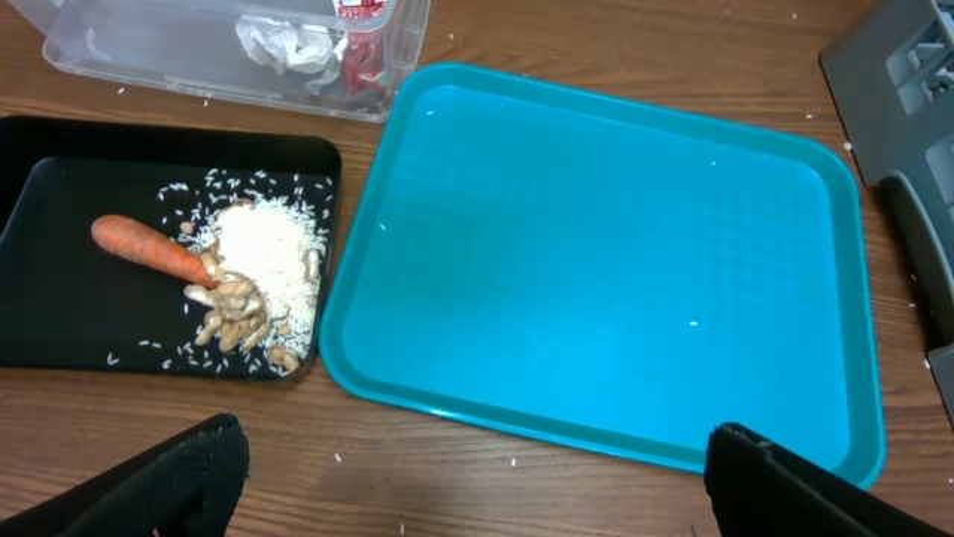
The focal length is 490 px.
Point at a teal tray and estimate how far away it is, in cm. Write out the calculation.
Location: (598, 299)
Edge pixels: (355, 220), (872, 332)
Size in pixels = √((872 − 355)² + (332 − 220)²) = 529 px
Real size ≈ 40.9 cm
Depth = focal length × real size ÷ size in pixels = 490 × 40.9 ÷ 529 = 37.9 cm
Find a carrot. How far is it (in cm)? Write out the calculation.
Location: (124, 236)
Edge pixels: (92, 224), (204, 269)
Size in pixels = √((204 − 92)² + (269 − 224)²) = 121 px
Real size ≈ 8.6 cm
Depth = focal length × real size ÷ size in pixels = 490 × 8.6 ÷ 121 = 34.8 cm
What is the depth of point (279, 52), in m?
0.39
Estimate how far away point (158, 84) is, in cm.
41.9
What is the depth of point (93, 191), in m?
0.38
